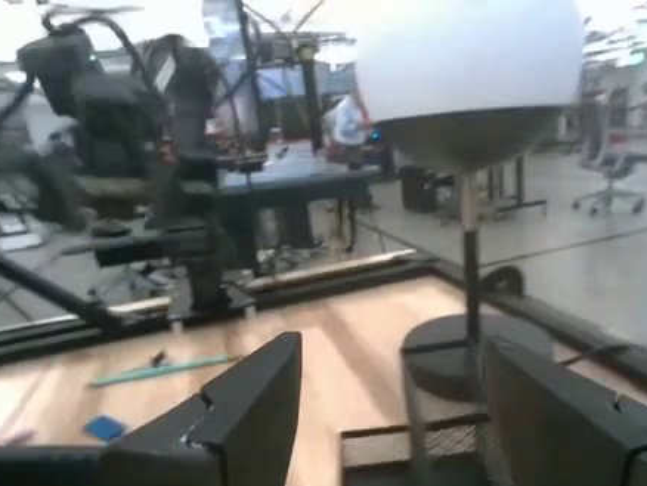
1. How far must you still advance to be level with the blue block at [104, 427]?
Still 0.281m.
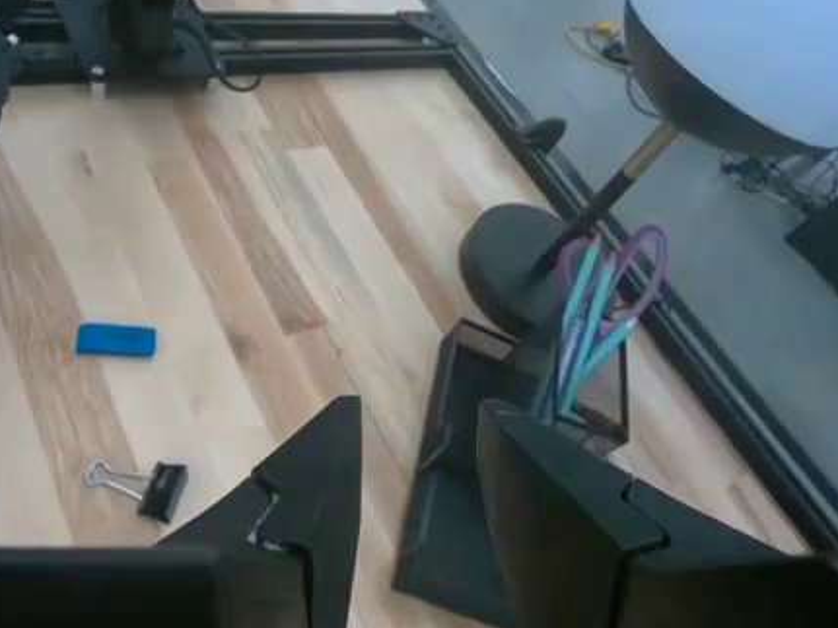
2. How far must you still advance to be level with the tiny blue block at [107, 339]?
Still 0.292m.
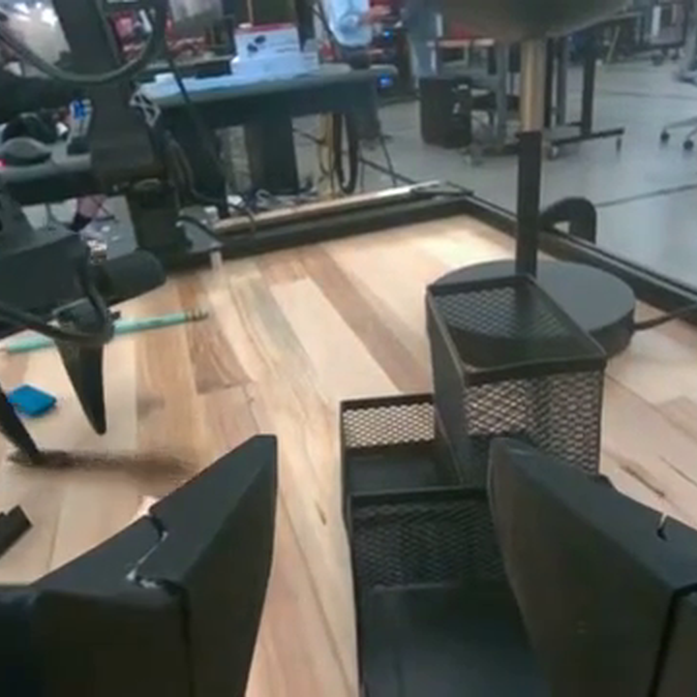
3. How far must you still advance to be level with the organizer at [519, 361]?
Still 0.144m.
